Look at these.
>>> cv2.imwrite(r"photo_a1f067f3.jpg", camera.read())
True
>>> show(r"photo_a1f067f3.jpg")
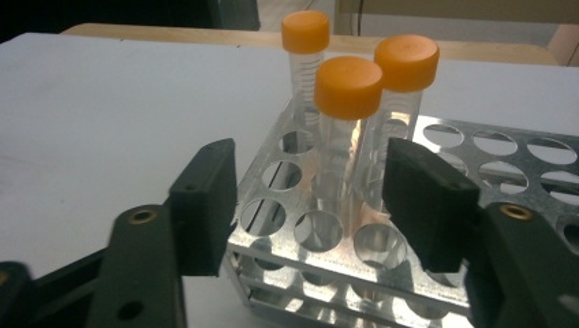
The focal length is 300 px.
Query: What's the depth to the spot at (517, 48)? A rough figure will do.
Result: about 40 centimetres
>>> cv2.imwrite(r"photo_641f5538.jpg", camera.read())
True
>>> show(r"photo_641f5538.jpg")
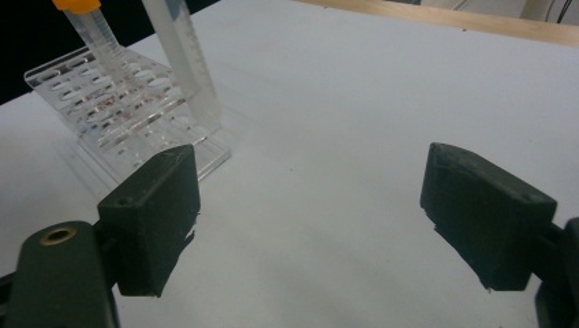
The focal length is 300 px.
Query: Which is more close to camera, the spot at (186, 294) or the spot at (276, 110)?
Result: the spot at (186, 294)
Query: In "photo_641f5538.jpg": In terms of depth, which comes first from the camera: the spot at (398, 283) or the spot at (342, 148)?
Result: the spot at (398, 283)
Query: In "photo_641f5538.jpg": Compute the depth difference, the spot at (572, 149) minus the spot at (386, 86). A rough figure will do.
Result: about -8 centimetres
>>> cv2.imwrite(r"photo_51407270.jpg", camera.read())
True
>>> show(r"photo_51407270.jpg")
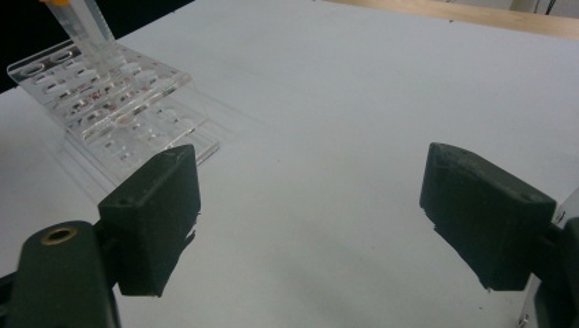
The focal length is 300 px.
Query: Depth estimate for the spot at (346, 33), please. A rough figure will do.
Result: about 36 centimetres
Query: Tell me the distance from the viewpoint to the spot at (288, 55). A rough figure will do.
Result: about 35 centimetres
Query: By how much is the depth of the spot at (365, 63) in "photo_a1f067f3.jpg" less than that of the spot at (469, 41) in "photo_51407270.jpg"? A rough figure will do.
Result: 23 centimetres
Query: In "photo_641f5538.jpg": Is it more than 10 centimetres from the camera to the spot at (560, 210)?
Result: yes
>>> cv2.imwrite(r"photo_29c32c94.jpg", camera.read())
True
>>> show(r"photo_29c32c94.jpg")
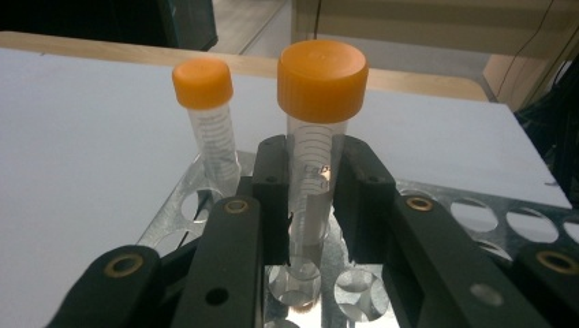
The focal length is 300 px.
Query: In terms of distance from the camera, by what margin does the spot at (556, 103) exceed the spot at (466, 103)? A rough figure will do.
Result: about 71 centimetres
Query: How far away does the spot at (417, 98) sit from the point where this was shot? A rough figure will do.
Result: about 34 centimetres
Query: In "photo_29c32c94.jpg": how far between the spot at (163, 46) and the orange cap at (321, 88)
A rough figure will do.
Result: about 160 centimetres
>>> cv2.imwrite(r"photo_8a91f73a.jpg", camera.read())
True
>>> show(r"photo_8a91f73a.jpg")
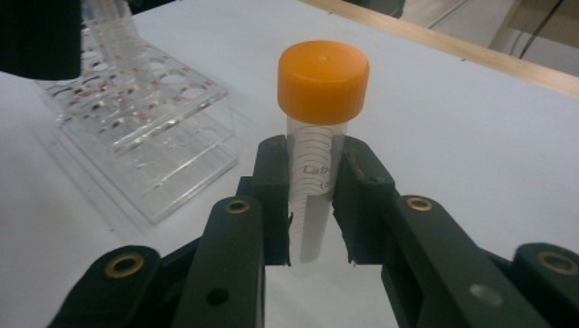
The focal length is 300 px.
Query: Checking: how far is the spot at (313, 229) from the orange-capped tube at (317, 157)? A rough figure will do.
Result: about 4 centimetres
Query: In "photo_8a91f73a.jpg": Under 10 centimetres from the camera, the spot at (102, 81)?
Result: no
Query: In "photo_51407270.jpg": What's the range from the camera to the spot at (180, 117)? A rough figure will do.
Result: about 24 centimetres
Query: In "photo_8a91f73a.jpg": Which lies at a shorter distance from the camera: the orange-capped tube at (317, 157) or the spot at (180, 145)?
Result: the orange-capped tube at (317, 157)
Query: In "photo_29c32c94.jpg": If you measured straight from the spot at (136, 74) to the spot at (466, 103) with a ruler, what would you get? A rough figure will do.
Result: about 40 centimetres
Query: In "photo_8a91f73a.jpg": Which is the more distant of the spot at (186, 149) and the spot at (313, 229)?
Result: the spot at (186, 149)
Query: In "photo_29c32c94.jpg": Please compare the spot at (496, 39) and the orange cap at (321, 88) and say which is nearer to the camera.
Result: the orange cap at (321, 88)
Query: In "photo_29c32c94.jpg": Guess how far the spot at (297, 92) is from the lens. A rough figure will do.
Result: about 6 centimetres
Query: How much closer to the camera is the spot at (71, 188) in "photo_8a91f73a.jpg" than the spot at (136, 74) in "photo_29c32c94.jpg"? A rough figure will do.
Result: 15 centimetres
